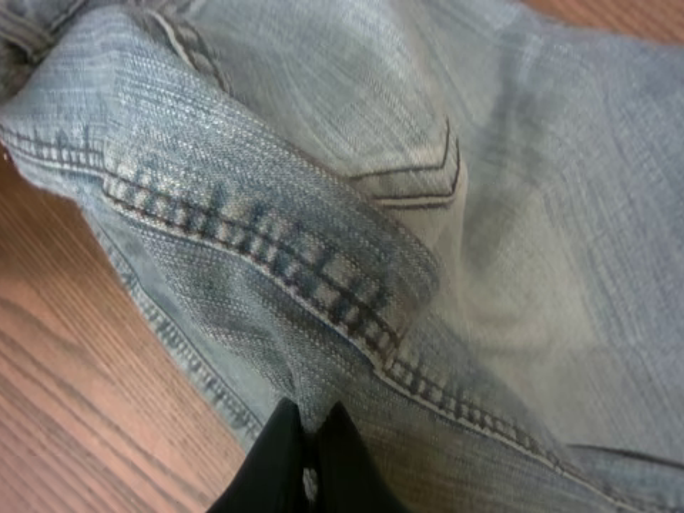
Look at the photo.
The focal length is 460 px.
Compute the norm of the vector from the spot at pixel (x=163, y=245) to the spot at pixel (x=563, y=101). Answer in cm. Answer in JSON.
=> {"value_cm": 18.3}
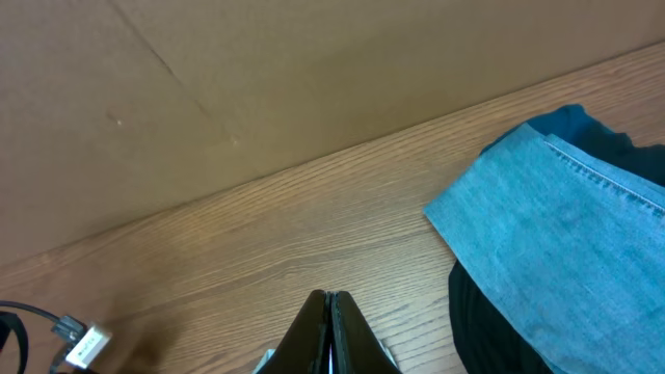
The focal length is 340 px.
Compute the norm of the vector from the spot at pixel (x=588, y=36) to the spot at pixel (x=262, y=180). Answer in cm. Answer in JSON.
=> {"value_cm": 52.0}
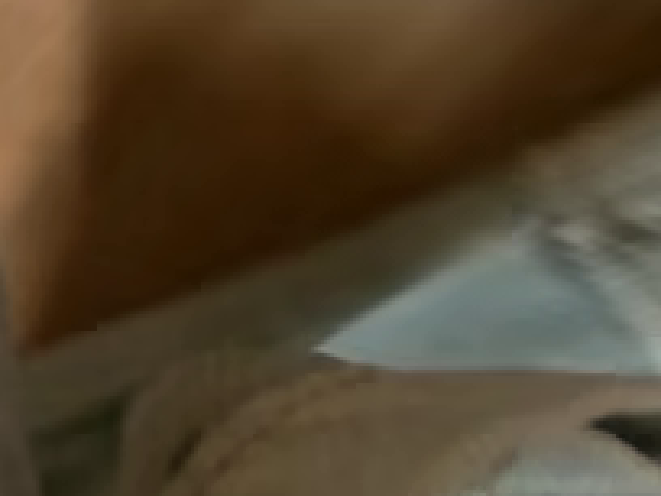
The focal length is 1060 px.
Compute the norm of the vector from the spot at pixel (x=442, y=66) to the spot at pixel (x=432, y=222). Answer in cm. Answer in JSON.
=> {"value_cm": 2.6}
